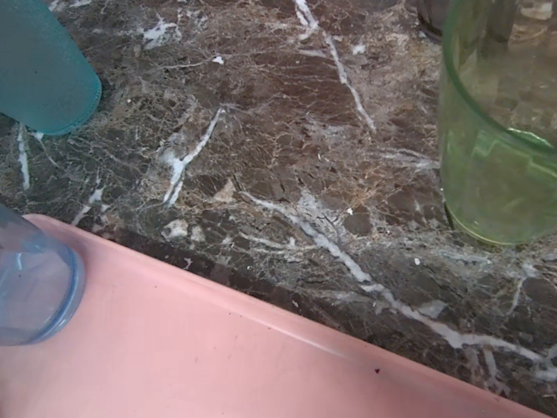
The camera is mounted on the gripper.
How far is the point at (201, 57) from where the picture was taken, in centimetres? It's 28.4 cm away.
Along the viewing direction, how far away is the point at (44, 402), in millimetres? Approximately 205 mm.
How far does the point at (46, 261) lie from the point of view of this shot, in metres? It's roughly 0.208 m from the lens.
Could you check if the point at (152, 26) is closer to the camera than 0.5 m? Yes.
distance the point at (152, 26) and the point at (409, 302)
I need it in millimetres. Around 280 mm, point to point.
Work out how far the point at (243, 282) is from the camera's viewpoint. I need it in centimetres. Estimated at 20.0 cm.
